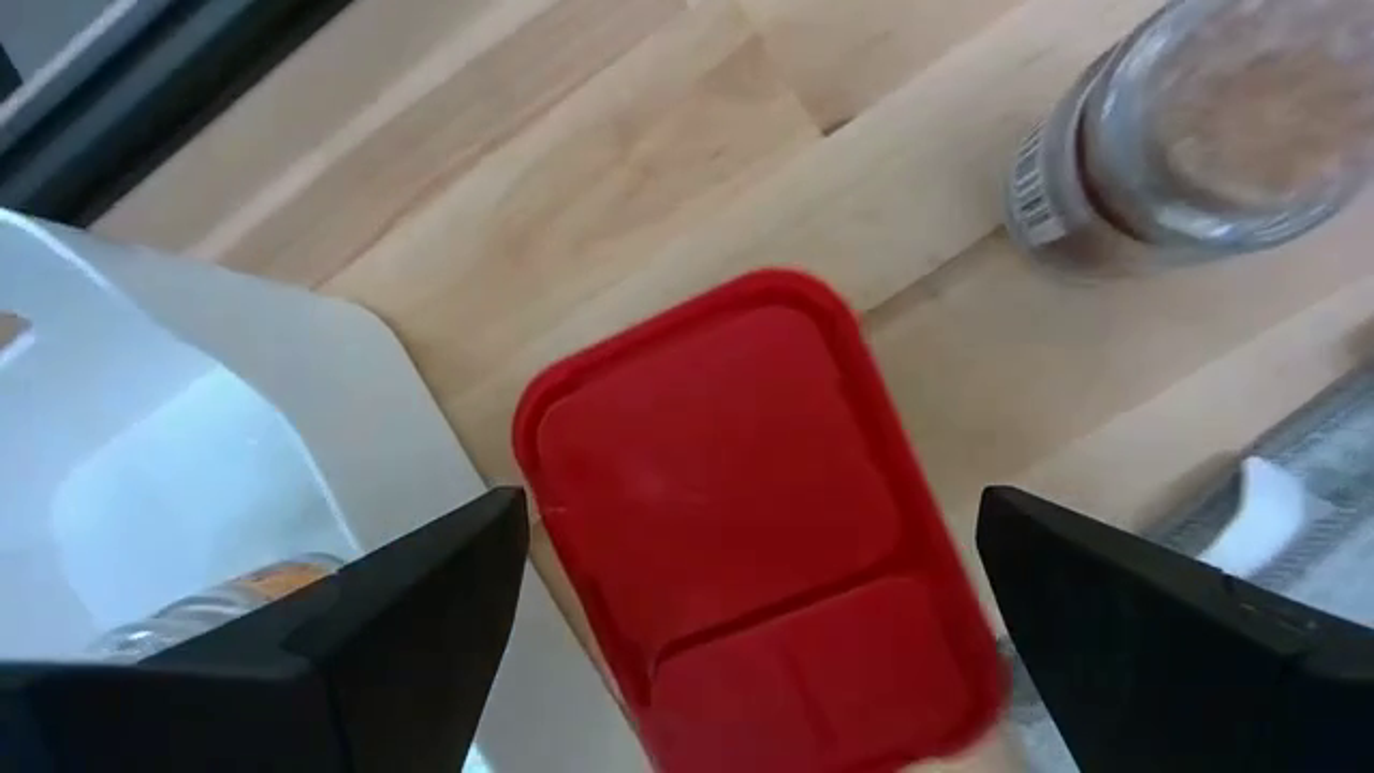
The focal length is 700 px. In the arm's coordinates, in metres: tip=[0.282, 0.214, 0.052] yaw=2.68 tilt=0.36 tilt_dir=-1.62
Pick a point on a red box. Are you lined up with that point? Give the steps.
Red box: at (750, 505)
Spot straight below the gripper: (757, 514)
Gap right in the image: about 0.001 m
Gap up in the image: about 0.005 m
Image right, in the arm's axes = (cos(yaw), sin(yaw)) = (cos(2.68), sin(2.68)) = (-0.895, 0.445)
Image up, in the arm's axes = (-sin(yaw), cos(yaw)) = (-0.445, -0.895)
Move = gap right * image right + gap up * image up = 0.001 * (-0.895, 0.445) + 0.005 * (-0.445, -0.895) = (-0.003, -0.004) m
Goal = tip + move = (0.282, 0.214) + (-0.003, -0.004) = (0.279, 0.210) m
Distance to move = sqrt((-0.003)^2 + (-0.004)^2) = 0.005 m
Lined up (within 0.02 m)? 0.005 < 0.02, so yes
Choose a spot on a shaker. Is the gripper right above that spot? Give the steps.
Shaker: at (1192, 129)
Spot straight below the gripper: (757, 514)
Gap right in the image: about 0.061 m
Gap up in the image: about 0.055 m
Image right, in the arm's axes = (cos(yaw), sin(yaw)) = (cos(2.68), sin(2.68)) = (-0.895, 0.445)
Image up, in the arm's axes = (-sin(yaw), cos(yaw)) = (-0.445, -0.895)
Move = gap right * image right + gap up * image up = 0.061 * (-0.895, 0.445) + 0.055 * (-0.445, -0.895) = (-0.079, -0.022) m
Goal = tip + move = (0.282, 0.214) + (-0.079, -0.022) = (0.203, 0.192) m
Distance to move = sqrt((-0.079)^2 + (-0.022)^2) = 0.082 m
Lined up (within 0.02 m)? 0.082 >= 0.02, so no
